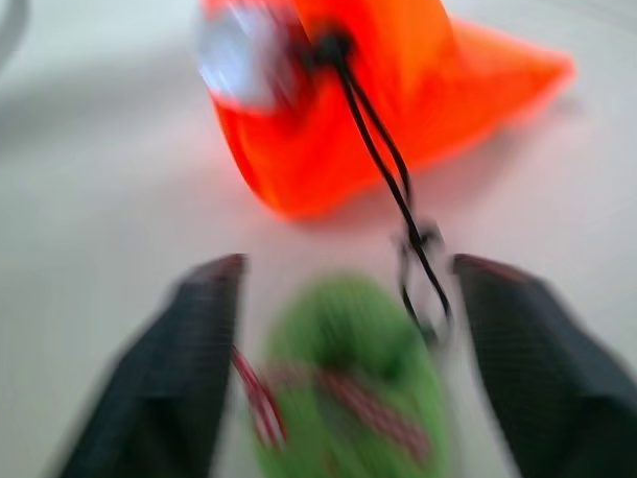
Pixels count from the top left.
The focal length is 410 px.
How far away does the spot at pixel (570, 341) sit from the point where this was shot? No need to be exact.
7 centimetres, roughly.

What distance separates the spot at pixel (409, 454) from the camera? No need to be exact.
Looks like 10 centimetres.

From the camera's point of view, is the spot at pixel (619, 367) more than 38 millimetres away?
Yes

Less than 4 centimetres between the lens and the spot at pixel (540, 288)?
No

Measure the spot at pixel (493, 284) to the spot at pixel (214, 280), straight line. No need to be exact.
I'd say 6 centimetres.

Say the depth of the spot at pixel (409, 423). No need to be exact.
The camera is 11 centimetres from the spot at pixel (409, 423).

